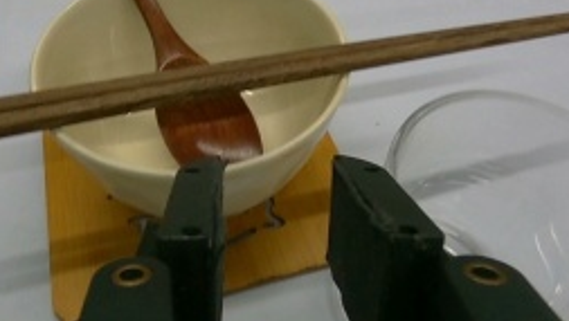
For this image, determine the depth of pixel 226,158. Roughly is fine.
8 inches.

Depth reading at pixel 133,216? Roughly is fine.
8 inches.

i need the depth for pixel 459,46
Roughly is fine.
8 inches.

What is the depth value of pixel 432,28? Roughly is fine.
12 inches.

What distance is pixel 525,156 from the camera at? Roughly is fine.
10 inches.

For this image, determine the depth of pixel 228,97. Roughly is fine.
8 inches.

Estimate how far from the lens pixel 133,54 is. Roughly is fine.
9 inches.

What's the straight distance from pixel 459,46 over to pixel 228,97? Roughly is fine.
4 inches.

